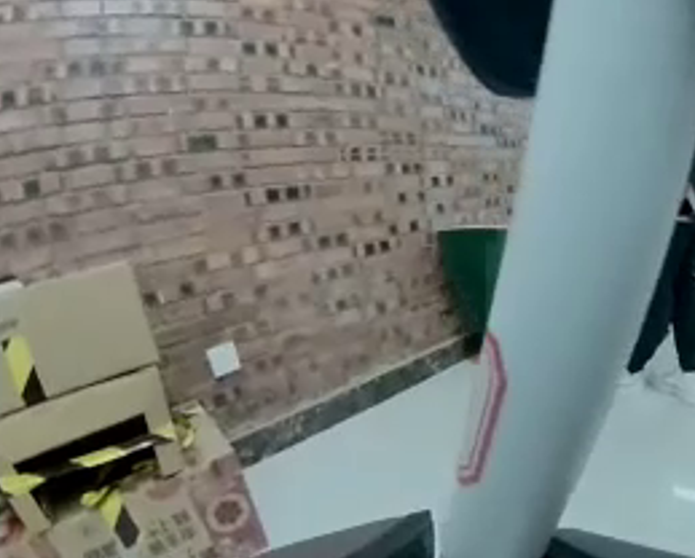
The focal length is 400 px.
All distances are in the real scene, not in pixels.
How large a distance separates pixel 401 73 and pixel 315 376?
121.2 centimetres

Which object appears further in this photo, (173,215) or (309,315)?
(309,315)

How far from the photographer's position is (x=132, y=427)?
787 millimetres

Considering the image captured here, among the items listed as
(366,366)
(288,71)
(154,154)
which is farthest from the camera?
(366,366)

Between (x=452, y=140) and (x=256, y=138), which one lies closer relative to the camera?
(x=256, y=138)

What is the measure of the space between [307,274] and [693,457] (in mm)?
1354

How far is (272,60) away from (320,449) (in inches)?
50.81

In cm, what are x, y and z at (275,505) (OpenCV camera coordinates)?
(-23.5, 64.1, 110.0)

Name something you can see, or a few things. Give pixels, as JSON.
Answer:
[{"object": "broom handle", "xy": [597, 170]}]

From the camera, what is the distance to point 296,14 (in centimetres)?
129.7

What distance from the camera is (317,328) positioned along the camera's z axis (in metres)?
1.45

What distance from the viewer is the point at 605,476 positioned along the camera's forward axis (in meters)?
0.87

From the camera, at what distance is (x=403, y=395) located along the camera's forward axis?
1614mm

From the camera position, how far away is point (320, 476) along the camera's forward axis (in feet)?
3.94

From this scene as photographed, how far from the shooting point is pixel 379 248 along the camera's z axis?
1.56m

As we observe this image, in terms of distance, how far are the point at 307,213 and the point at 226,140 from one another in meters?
0.34

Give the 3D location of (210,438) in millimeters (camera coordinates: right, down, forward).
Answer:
(-344, 377, 965)

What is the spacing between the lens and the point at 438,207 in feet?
5.59
